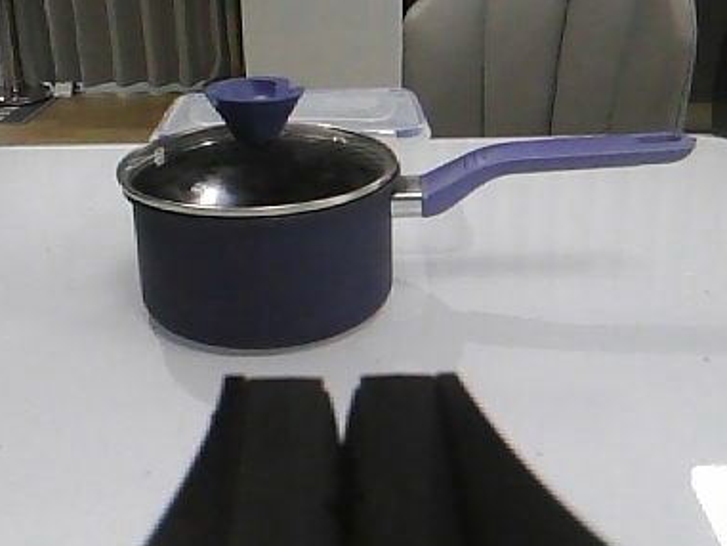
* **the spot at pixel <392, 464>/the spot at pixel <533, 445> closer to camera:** the spot at pixel <392, 464>
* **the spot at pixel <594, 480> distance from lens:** 449 mm
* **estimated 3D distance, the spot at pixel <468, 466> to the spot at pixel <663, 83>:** 1421 mm
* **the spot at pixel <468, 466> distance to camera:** 98 mm
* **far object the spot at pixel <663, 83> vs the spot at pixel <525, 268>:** the spot at pixel <663, 83>
